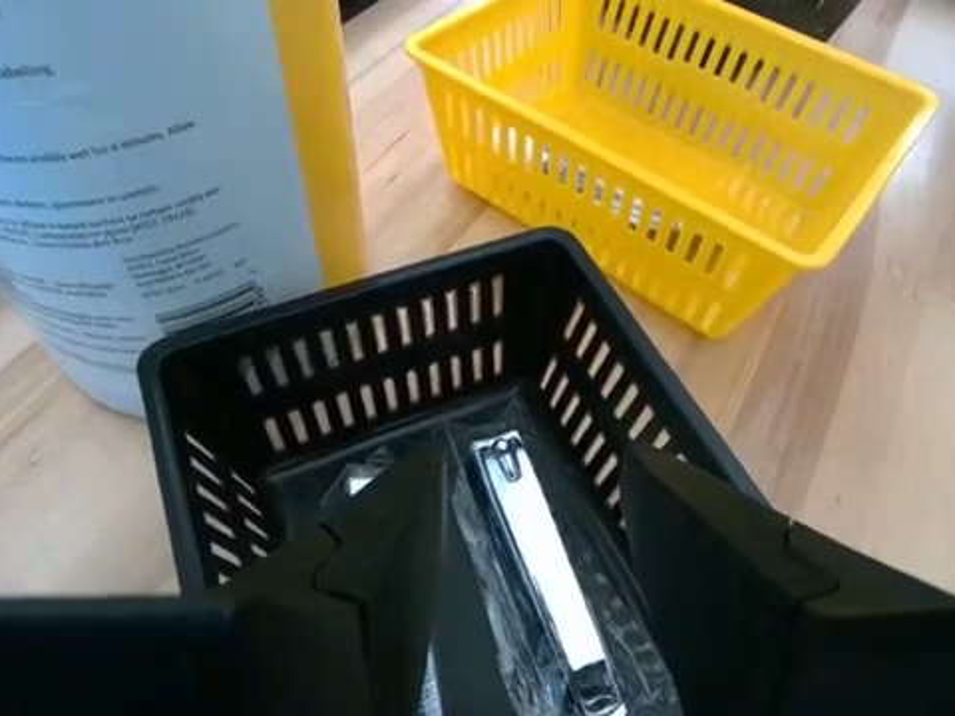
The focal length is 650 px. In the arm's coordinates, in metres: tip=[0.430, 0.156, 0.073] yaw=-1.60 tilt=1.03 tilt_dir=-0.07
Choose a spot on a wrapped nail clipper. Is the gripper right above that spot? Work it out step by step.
Wrapped nail clipper: at (538, 577)
Going straight down, the gripper lands at: (502, 607)
Error right in the picture ≈ 0.009 m
Error up in the picture ≈ 0.007 m
Picture right, in the arm's axes = (cos(yaw), sin(yaw)) = (cos(-1.60), sin(-1.60)) = (-0.029, -1.000)
Picture up, in the arm's axes = (-sin(yaw), cos(yaw)) = (1.000, -0.029)
Move = error right × picture right + error up × picture up = 0.009 × (-0.029, -1.000) + 0.007 × (1.000, -0.029) = (0.007, -0.009) m
Target = tip + move = (0.430, 0.156) + (0.007, -0.009) = (0.437, 0.147) m
Length of the move = √(0.007² + (-0.009)²) = 0.011 m
Lined up (within 0.02 m)? 0.011 < 0.02, so yes
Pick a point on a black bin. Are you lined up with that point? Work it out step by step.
Black bin: at (432, 388)
Going straight down, the gripper lands at: (502, 607)
Error right in the picture ≈ -0.020 m
Error up in the picture ≈ 0.064 m
Picture right, in the arm's axes = (cos(yaw), sin(yaw)) = (cos(-1.60), sin(-1.60)) = (-0.029, -1.000)
Picture up, in the arm's axes = (-sin(yaw), cos(yaw)) = (1.000, -0.029)
Move = error right × picture right + error up × picture up = -0.020 × (-0.029, -1.000) + 0.064 × (1.000, -0.029) = (0.065, 0.018) m
Target = tip + move = (0.430, 0.156) + (0.065, 0.018) = (0.495, 0.174) m
Length of the move = √(0.065² + 0.018²) = 0.067 m
Lined up (within 0.02 m)? 0.067 ≥ 0.02, so no
